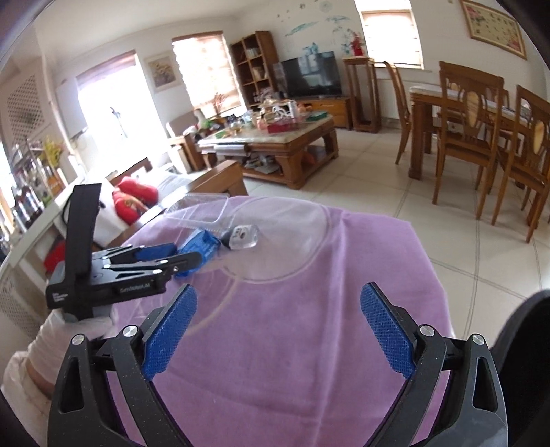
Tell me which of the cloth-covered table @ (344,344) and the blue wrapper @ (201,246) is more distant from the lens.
the blue wrapper
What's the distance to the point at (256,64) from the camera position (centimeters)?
322.3 cm
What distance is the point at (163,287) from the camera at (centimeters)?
15.6 cm
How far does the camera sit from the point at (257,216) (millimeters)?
301 mm
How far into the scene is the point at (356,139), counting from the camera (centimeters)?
249.2 cm
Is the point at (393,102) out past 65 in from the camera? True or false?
true
